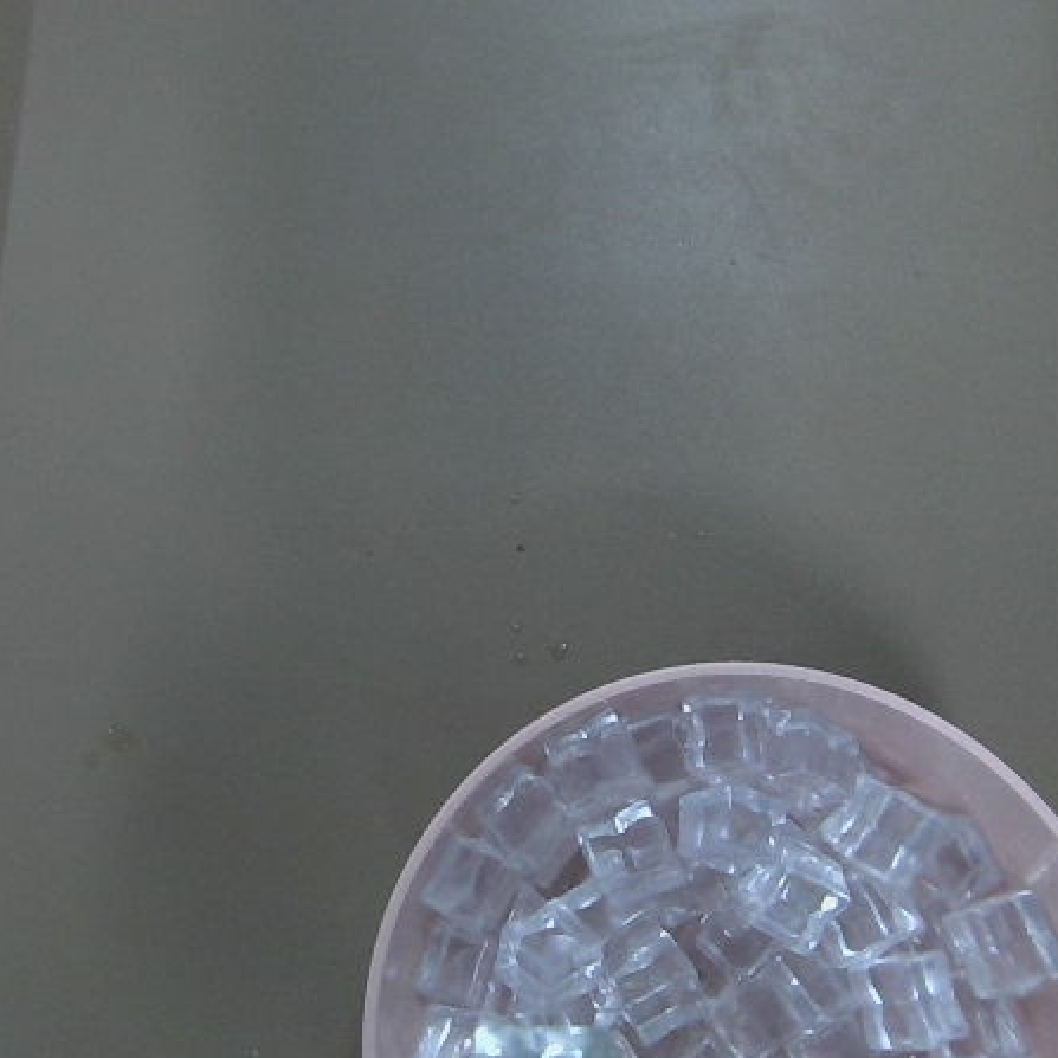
**Question:** Teleop here, how wide is the ice located at column 1009, row 952 so I can set the jaws? Answer in a sentence.
**Answer:** That'd be about 0.027 m.

**Question:** So how far away from us is the ice located at column 1009, row 952 in this picture? Tell me briefly.
**Answer:** Somewhere near 0.305 m.

